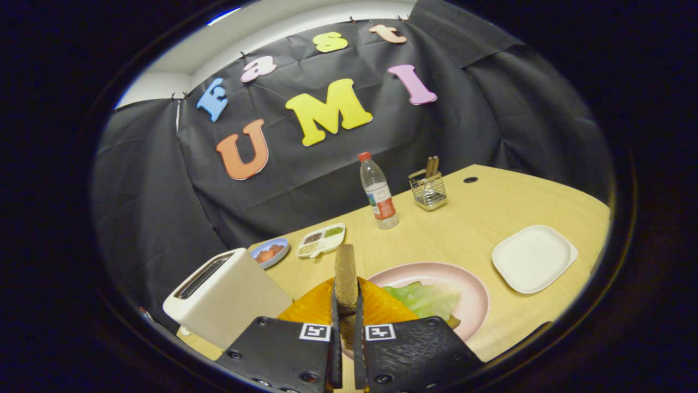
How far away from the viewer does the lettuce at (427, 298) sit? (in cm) 17.4 centimeters.
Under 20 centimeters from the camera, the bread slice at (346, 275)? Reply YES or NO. YES.
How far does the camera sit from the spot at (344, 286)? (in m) 0.107 meters.
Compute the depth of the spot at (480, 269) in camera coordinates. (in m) 0.201 meters.
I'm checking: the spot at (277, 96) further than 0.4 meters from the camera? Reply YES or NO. YES.
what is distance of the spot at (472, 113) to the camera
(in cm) 68.6 centimeters.
